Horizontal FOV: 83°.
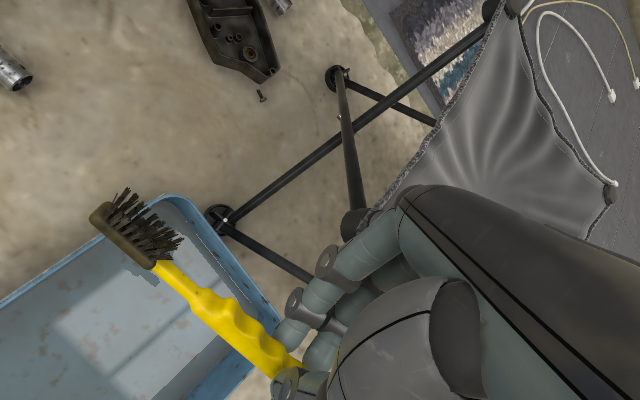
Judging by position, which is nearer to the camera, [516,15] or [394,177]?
[516,15]

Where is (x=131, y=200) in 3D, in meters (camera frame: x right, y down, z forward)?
(-0.073, 0.000, 0.140)

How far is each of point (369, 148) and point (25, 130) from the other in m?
0.471

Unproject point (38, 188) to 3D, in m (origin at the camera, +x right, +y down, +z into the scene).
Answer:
(-0.293, -0.012, 0.377)

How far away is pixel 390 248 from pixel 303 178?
41.0cm

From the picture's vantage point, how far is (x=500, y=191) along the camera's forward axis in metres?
0.409

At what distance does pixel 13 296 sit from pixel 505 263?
0.365 m

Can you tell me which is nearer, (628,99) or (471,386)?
(471,386)

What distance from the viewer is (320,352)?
19.0 centimetres

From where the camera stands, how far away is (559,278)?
6.8 cm

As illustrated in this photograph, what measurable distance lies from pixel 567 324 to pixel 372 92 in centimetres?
53.9

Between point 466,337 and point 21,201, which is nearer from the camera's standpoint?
point 466,337

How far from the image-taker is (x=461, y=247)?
0.092 metres

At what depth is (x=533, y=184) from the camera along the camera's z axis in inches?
16.95

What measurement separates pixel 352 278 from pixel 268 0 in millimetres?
495

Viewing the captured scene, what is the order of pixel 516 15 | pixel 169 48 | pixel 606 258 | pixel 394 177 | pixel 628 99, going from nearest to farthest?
1. pixel 606 258
2. pixel 516 15
3. pixel 169 48
4. pixel 394 177
5. pixel 628 99

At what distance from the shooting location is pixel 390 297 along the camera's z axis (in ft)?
0.312

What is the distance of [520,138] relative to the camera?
16.34 inches

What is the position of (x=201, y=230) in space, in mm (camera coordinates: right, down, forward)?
(-136, 35, 415)

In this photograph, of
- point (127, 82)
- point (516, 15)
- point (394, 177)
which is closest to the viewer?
point (516, 15)

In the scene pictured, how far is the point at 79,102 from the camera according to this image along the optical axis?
40.1 cm

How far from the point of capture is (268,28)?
1.657ft

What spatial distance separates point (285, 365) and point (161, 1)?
0.469m
